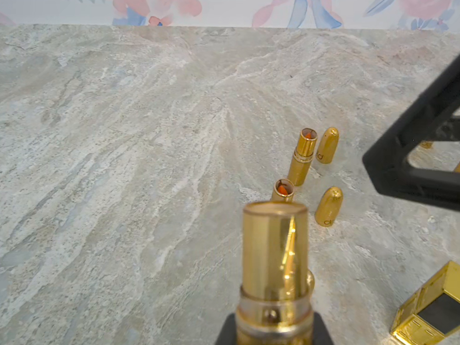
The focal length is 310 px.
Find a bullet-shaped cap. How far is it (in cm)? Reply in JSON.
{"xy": [331, 203], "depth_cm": 27.3}
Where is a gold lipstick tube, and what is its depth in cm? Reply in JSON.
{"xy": [272, 315], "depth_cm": 7.0}
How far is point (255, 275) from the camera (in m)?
0.072
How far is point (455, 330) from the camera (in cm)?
19.2
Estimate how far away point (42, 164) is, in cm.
28.8
